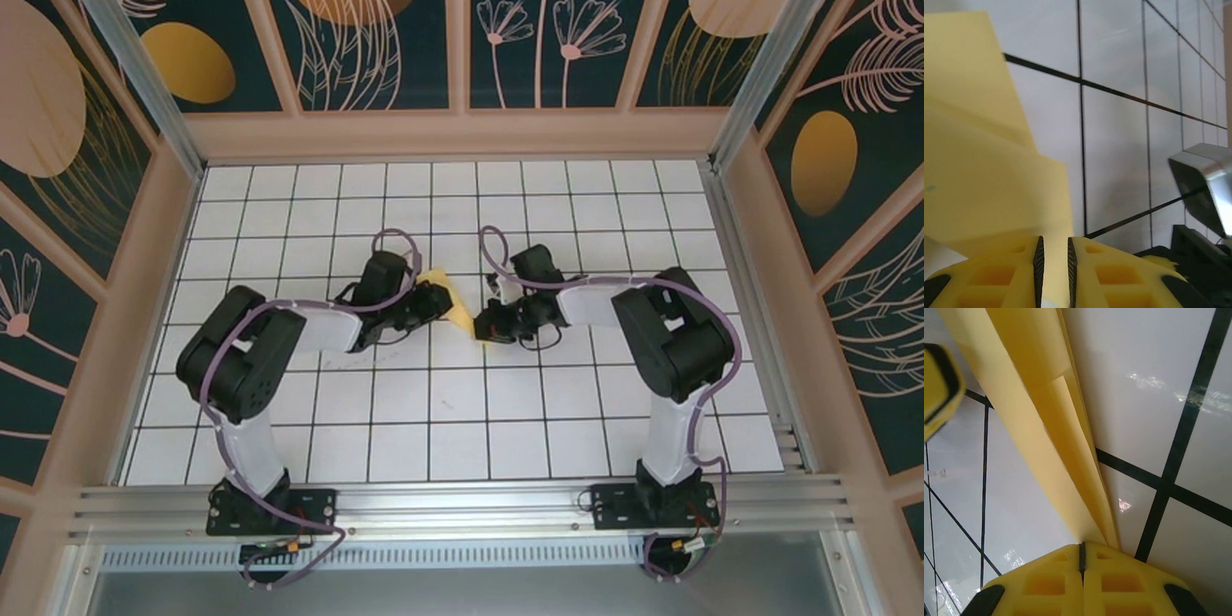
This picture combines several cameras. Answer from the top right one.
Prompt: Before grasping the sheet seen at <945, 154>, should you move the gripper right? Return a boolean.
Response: False

